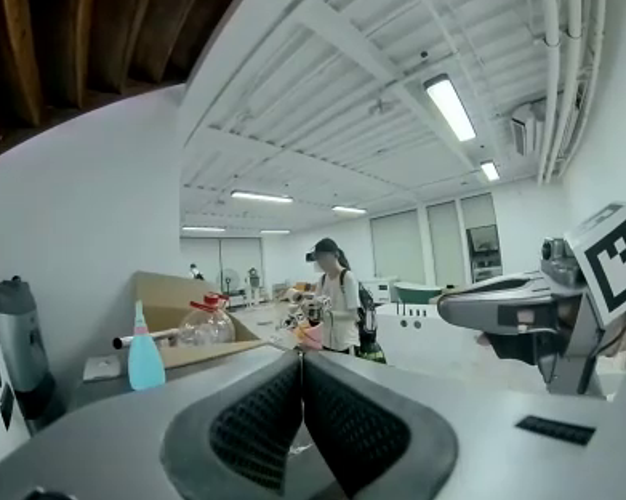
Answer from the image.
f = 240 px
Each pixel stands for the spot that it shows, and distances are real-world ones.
Input: How far apart, point to point, are the spot at 154,236 and the spot at 405,327? Roughly is fine.
Output: Close to 3.2 meters.
Input: From where this photo was taken, how far away is the spot at 473,245? Roughly is fine.
Output: About 4.5 meters from the camera.
Input: Please report the distance between the lens and the spot at 474,156. Roughly is fine.
Output: Roughly 3.3 meters from the viewpoint.
Input: What's the camera depth reading for the spot at 183,180? Roughly is fine.
Output: 3.5 meters.
Input: Distance from camera to the spot at 154,236: does it exceed 3 meters?
Output: no
Input: Compare the depth of the spot at 338,154 and the spot at 280,191; which is closer to the camera?
Output: The spot at 338,154 is closer.
Input: How far does the spot at 405,327 lie from the point of view of this shot? Roughly is fine.
Output: Looks like 3.2 meters.
Input: How long would a straight line from the spot at 183,180 to the spot at 474,156 be? Roughly is fine.
Output: Roughly 4.7 meters.
